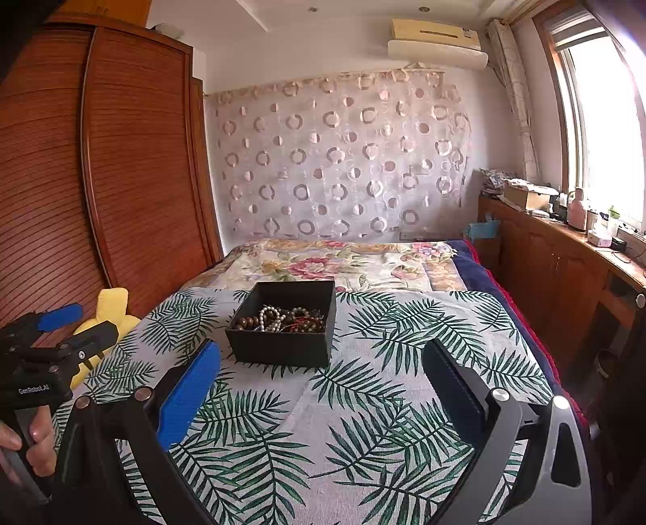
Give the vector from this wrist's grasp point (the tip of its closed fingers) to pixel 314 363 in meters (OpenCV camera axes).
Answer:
(-0.010, 0.074, 0.160)

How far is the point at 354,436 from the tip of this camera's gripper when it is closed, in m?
0.143

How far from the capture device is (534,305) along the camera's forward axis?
3.532 feet

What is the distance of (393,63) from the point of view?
1485 millimetres

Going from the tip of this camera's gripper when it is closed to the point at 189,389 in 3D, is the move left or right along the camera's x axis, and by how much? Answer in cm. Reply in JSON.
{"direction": "left", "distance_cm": 5.1}

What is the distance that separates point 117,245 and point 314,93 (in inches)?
73.02

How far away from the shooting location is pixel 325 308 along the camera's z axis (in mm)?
382

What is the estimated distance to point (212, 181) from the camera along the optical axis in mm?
2157

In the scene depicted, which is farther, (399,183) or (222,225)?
(222,225)

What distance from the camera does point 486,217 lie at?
169.6cm

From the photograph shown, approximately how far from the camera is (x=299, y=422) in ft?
0.726

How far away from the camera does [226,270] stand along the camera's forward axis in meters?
1.172

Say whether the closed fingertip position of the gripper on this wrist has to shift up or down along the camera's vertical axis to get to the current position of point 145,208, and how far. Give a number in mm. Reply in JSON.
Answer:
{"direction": "up", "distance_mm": 326}

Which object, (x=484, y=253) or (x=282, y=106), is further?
(x=282, y=106)

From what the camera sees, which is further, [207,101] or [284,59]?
[207,101]

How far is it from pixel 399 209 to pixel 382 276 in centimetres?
113.4

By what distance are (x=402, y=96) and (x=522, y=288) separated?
1.713m

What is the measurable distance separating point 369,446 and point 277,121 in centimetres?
225.9

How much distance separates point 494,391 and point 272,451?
21.2 cm

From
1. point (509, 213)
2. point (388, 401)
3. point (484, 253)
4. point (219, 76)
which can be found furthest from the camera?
point (219, 76)

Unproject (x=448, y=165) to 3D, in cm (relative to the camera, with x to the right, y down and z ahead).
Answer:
(106.4, -89.5, 175.6)

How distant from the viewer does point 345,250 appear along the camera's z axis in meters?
1.433

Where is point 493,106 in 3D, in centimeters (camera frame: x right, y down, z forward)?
(151.8, -146.8, 142.5)

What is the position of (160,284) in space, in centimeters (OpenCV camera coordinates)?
(-76.9, 5.9, 100.5)

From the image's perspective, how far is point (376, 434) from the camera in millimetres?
199

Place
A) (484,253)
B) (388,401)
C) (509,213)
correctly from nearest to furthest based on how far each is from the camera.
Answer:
(388,401), (509,213), (484,253)

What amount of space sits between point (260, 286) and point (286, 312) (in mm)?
65
